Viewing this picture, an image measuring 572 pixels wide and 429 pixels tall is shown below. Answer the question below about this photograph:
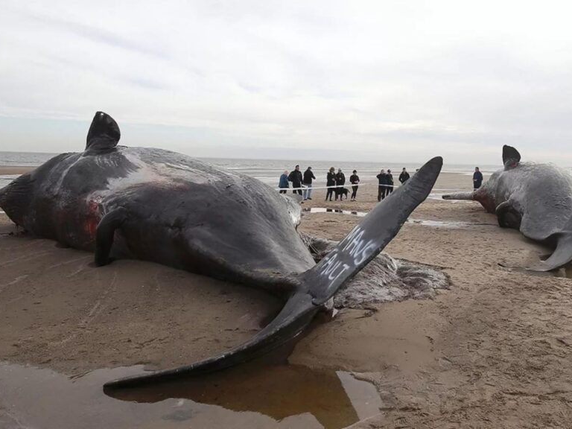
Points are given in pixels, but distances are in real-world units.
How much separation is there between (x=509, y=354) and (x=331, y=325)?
139 cm

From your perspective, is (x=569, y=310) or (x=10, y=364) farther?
(x=569, y=310)

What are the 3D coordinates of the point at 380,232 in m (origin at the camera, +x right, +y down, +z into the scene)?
(0.70, 0.13, 3.52)

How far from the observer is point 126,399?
2973mm

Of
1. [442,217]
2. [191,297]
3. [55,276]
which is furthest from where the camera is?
[442,217]

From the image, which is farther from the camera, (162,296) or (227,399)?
(162,296)

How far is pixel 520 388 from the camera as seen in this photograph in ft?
10.2

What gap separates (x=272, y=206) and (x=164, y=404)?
2.75 meters

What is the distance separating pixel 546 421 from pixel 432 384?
2.23 feet

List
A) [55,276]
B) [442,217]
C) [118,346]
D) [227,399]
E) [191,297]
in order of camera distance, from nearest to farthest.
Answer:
[227,399] → [118,346] → [191,297] → [55,276] → [442,217]

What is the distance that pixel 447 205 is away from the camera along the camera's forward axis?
17317mm

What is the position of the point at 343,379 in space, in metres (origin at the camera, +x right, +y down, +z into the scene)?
(0.40, 1.13, 3.25)

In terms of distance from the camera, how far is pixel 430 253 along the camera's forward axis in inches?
307

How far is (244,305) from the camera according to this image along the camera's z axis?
4.36 m

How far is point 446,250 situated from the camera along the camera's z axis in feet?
26.9

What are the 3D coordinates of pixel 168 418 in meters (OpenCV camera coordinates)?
(-0.69, 1.20, 2.79)

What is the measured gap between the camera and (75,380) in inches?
127

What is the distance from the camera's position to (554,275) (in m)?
6.34

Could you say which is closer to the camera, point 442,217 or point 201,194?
point 201,194

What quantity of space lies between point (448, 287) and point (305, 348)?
2516 millimetres

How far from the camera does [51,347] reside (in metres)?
3.73

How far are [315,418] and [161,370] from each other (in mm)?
1189

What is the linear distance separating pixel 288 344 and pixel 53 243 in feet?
15.2
